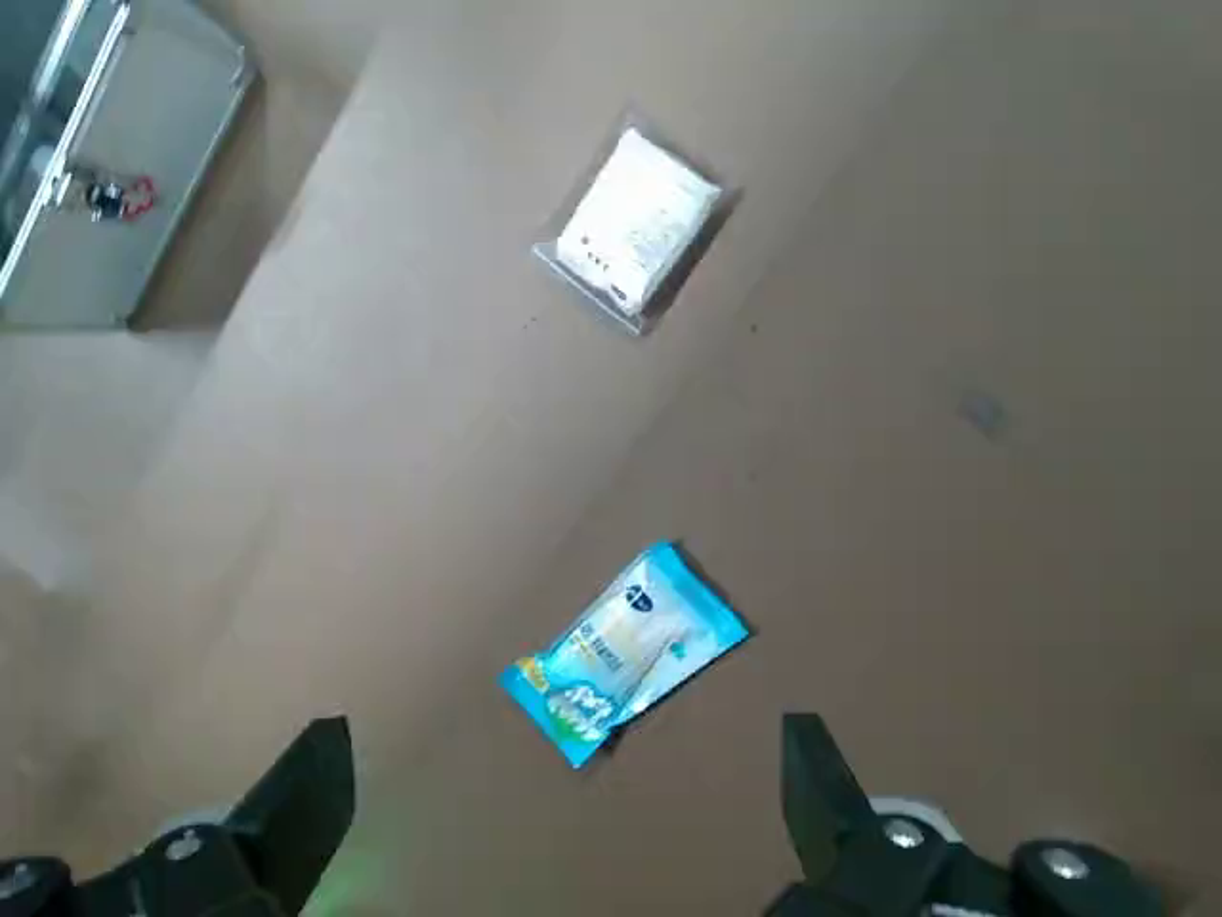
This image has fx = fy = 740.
<question>real length of the packet at (655,625)? Answer in a sentence.</question>
<answer>The object referred to as the packet at (655,625) is roughly 171mm long.</answer>
<question>Across, is the packet at (655,625) bigger than 45mm? Return a boolean.</question>
<answer>true</answer>
